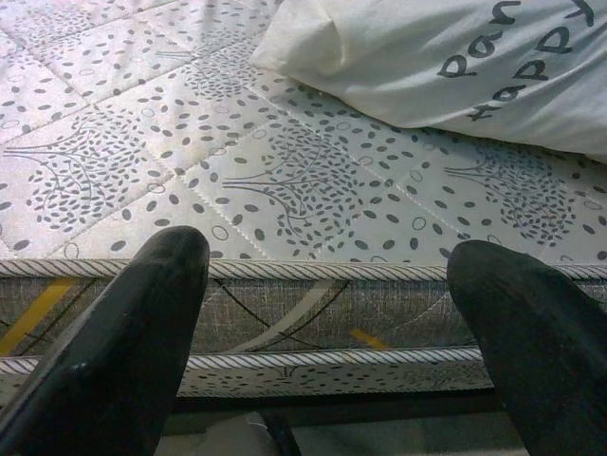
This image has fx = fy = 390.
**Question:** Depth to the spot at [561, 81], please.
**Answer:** 21.5 cm

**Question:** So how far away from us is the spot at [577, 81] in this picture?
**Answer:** 21.4 cm

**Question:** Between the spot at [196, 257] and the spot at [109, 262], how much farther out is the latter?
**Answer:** 11.9 cm

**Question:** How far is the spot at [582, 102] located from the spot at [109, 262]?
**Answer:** 27.5 cm

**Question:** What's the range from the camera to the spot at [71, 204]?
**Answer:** 23.3 cm

